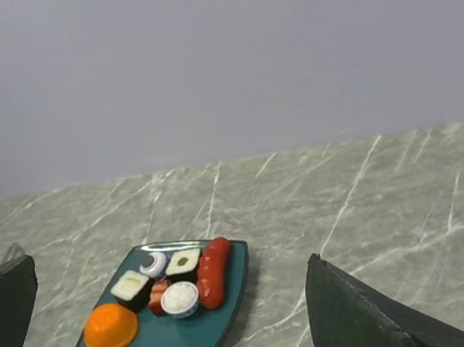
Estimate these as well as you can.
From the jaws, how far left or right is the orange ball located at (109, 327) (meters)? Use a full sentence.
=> The TCP must translate sideways to align with the orange ball located at (109, 327), by 0.077 m left.
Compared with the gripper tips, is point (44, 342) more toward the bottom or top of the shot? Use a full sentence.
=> Point (44, 342) is closer to the bottom edge than the gripper tips.
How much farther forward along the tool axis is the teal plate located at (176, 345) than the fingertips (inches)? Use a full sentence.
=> The forward offset of the teal plate located at (176, 345) from the gripper's fingertips along the tool axis is 5.0 in.
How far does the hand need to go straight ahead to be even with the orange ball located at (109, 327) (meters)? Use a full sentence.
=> Along the tool axis, the orange ball located at (109, 327) sits beyond the tool tip by 0.149 m.
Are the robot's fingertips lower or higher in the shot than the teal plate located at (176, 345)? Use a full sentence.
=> The robot's fingertips are higher in the shot.
